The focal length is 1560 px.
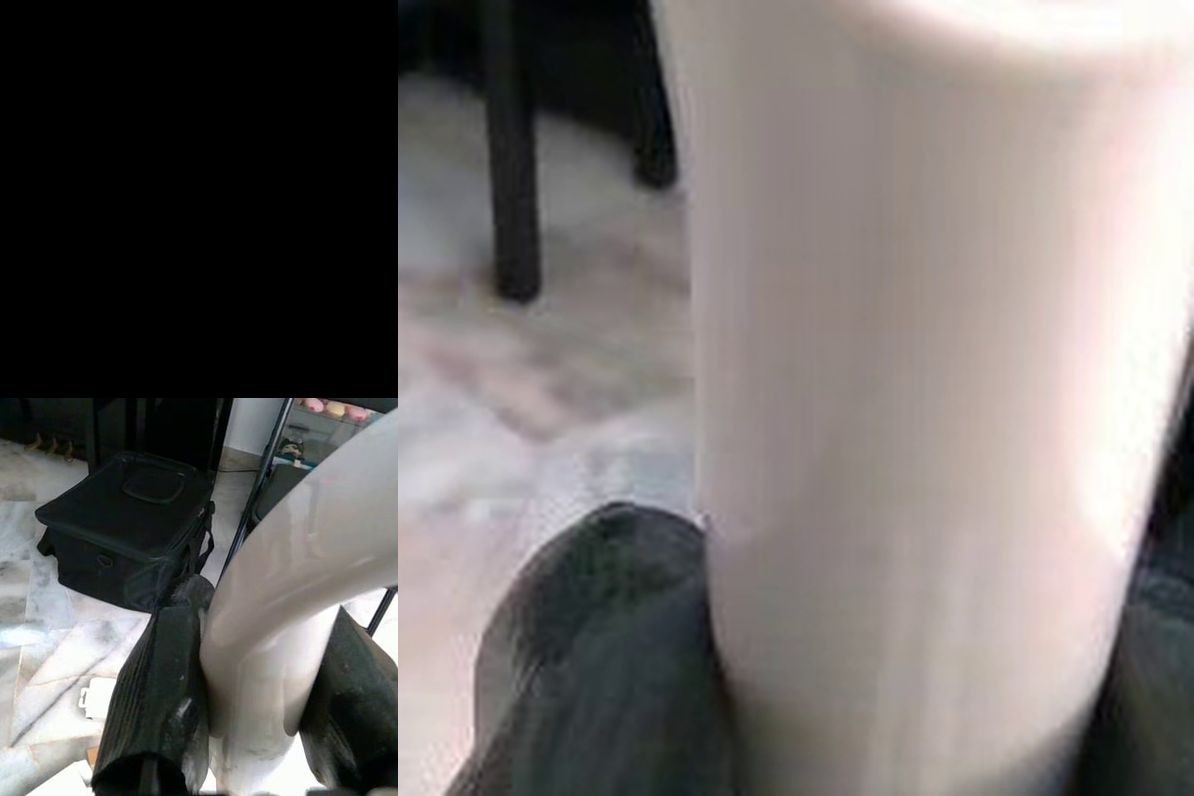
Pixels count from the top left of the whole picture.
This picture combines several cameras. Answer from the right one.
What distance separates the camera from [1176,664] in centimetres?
7.7

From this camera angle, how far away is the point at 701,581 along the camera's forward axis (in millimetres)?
91

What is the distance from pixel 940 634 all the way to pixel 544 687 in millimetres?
23

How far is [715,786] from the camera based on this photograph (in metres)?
0.07

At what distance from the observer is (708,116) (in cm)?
6.2

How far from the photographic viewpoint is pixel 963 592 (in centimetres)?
6.9

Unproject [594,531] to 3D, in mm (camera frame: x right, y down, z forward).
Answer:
(-15, 10, 117)

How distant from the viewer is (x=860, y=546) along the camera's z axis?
0.224 ft

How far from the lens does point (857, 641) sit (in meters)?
0.07

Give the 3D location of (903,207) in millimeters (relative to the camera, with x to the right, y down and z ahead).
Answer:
(4, -7, 59)

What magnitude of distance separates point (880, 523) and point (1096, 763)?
21mm

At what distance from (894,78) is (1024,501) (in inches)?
0.79

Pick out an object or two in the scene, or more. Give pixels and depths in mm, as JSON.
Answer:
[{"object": "pale broom handle", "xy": [929, 363], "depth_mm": 62}]

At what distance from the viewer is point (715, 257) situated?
6.5cm

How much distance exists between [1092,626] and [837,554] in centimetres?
1.4
